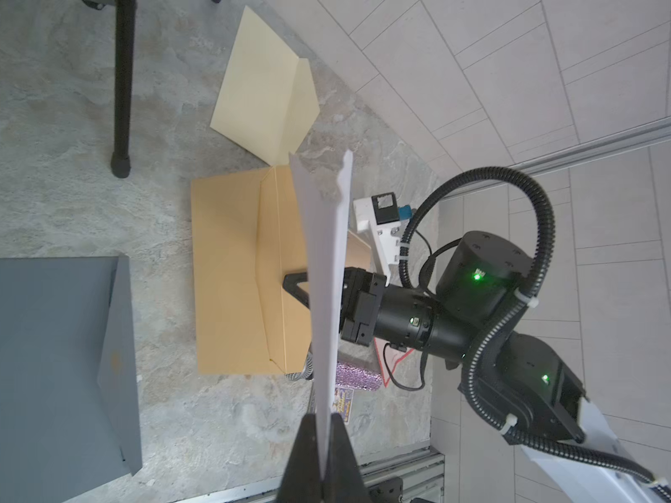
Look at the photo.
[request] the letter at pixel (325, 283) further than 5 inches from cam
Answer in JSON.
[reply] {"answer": false}
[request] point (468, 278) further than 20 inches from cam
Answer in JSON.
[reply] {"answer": false}
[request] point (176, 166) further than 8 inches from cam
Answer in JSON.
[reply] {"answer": true}
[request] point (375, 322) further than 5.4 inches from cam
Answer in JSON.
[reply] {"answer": true}
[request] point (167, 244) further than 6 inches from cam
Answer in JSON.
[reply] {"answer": true}
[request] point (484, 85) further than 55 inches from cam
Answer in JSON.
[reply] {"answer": false}
